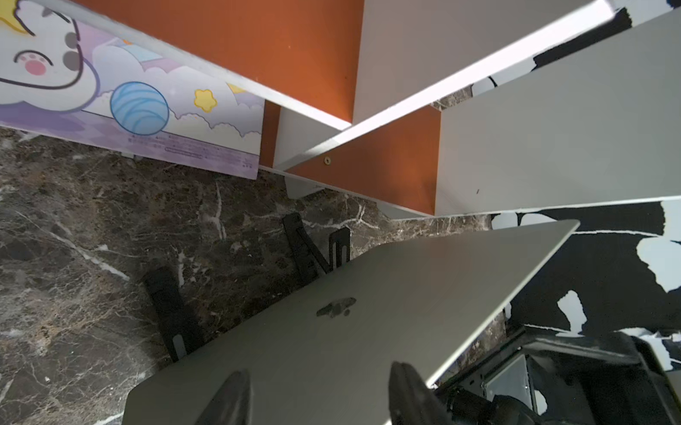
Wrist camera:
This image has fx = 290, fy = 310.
From where the camera is, is the spot at pixel (155, 41) the more distant one compared to the spot at pixel (118, 369)?
Answer: No
Depth check: which is nearer the camera, the black stand at (171, 317) or the spot at pixel (583, 208)?
Answer: The black stand at (171, 317)
Calculate the distance from the black stand at (171, 317) to the spot at pixel (61, 52).
Answer: 25.0cm
Of the spot at pixel (61, 52) and the spot at pixel (149, 17), which lies nearer to the camera?
Answer: The spot at pixel (149, 17)
Next, the distance between the spot at pixel (122, 319) and the spot at pixel (4, 7).
Answer: 26.6cm
How far do you reckon the spot at pixel (155, 41) is from the spot at pixel (583, 208)?
Answer: 80.4cm
Which one is closer to the lens, the spot at pixel (4, 7) or the spot at pixel (122, 319), in this image?
Answer: The spot at pixel (4, 7)
